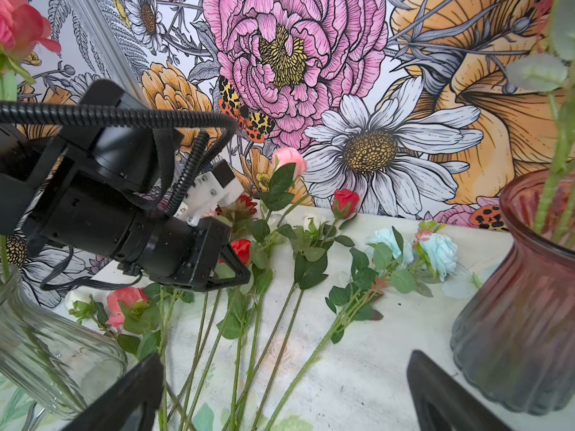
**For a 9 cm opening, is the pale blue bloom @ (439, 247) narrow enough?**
yes

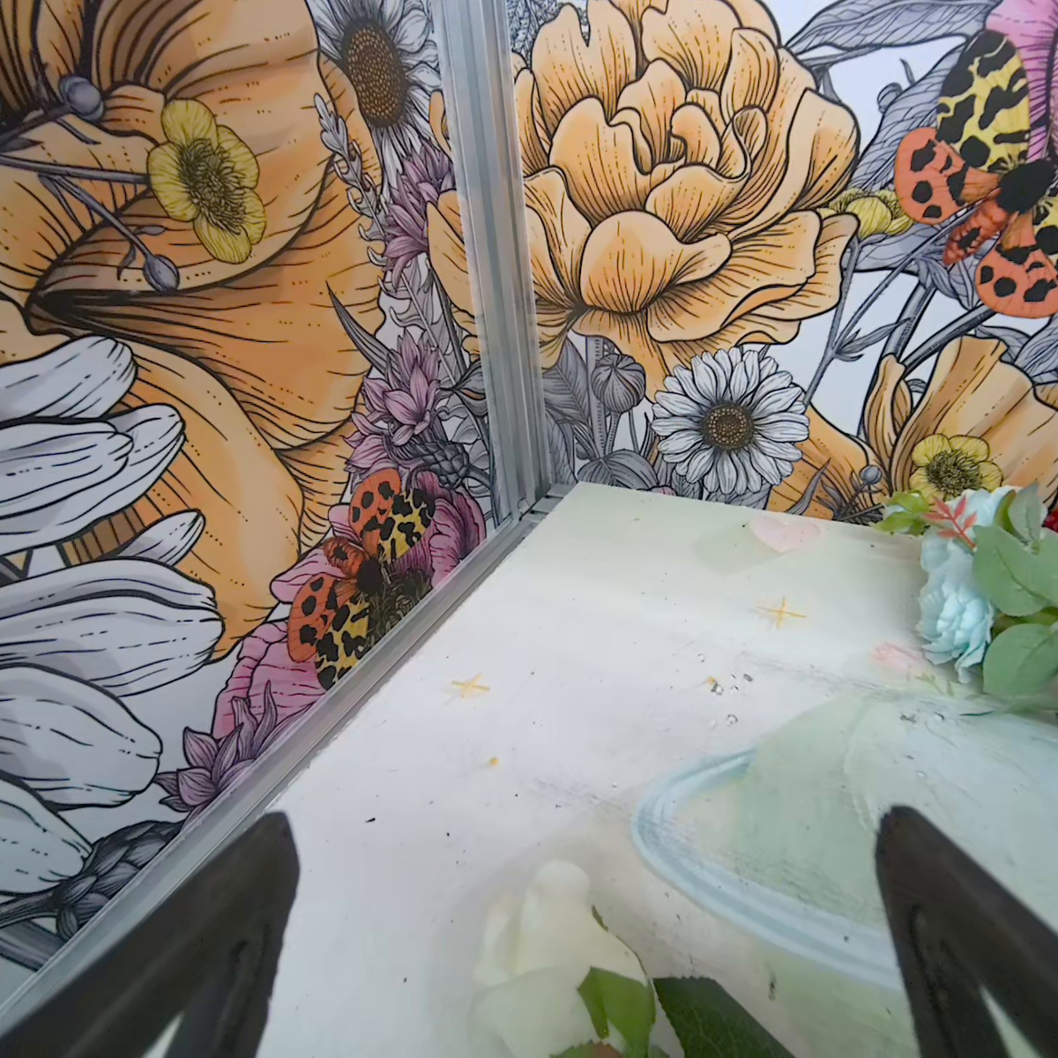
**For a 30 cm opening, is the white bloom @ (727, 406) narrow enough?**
yes

